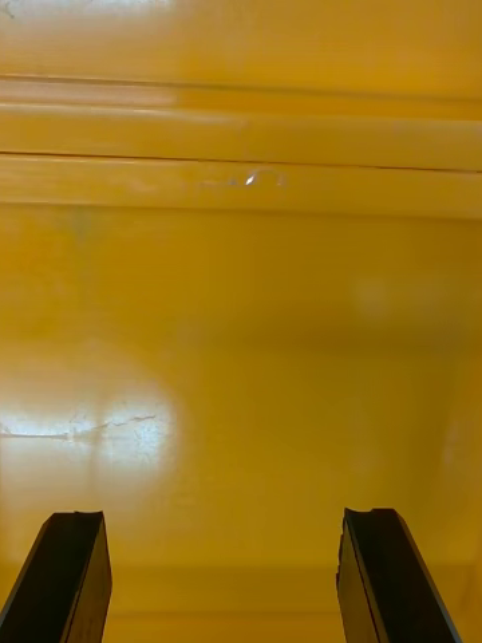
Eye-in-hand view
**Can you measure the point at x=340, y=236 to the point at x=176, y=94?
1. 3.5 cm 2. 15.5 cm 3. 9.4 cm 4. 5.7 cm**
3.

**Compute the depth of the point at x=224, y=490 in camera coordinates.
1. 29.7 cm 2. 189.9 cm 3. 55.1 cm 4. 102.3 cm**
1.

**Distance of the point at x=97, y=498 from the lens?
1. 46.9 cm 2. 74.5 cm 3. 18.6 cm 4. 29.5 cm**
4.

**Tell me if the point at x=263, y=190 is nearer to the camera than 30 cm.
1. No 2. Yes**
2.

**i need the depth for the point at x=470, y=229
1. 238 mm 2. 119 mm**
1.

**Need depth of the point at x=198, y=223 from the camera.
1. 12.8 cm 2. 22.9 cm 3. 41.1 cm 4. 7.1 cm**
2.

